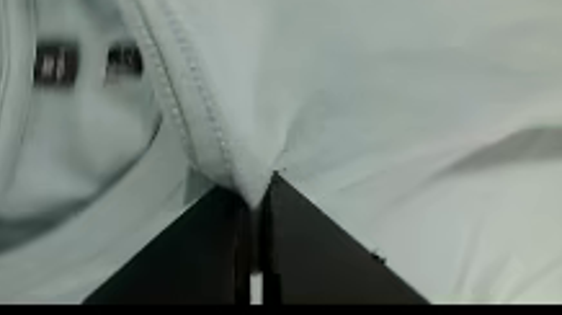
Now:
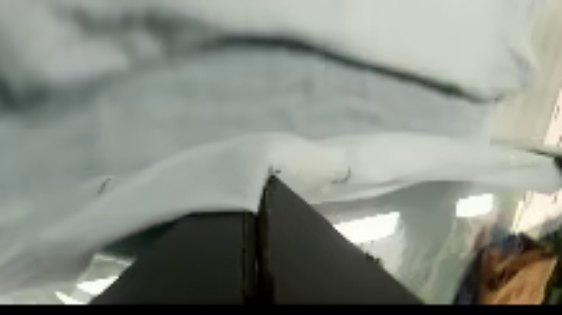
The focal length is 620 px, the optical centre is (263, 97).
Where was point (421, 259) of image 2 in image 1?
out of view
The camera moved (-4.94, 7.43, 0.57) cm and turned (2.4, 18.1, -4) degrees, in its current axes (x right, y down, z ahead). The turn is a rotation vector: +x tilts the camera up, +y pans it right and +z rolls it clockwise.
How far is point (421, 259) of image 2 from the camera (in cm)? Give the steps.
In image 1: out of view, so can't triangulate
Depth by eye ≈ 62.1 cm
